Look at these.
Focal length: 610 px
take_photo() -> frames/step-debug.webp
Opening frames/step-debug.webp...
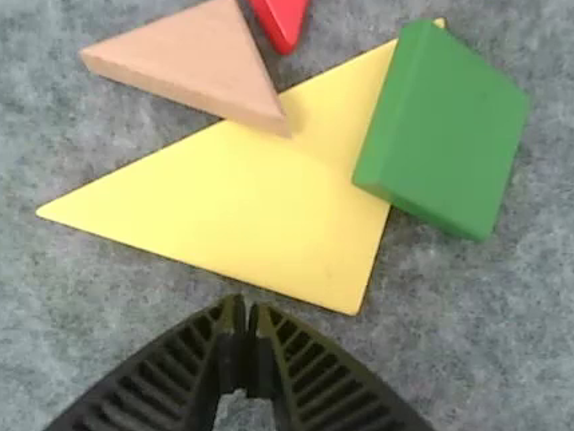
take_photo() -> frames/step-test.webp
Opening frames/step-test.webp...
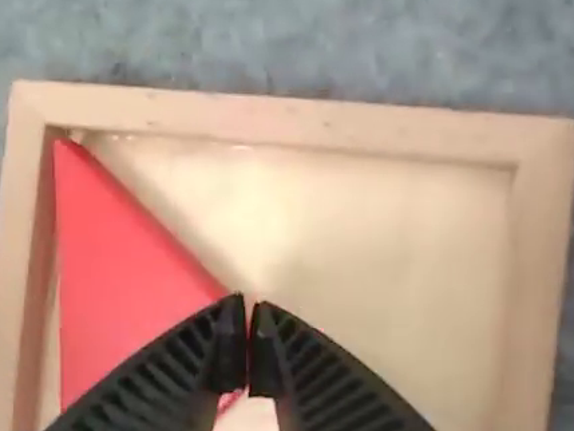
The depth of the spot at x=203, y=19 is 143 millimetres.
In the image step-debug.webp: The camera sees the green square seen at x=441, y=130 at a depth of 125 millimetres.
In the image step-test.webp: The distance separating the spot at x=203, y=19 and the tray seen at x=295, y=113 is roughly 35 millimetres.
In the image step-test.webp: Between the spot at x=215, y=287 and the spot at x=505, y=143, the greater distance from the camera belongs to the spot at x=215, y=287.
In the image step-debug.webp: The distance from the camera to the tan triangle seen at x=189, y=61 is 121 millimetres.
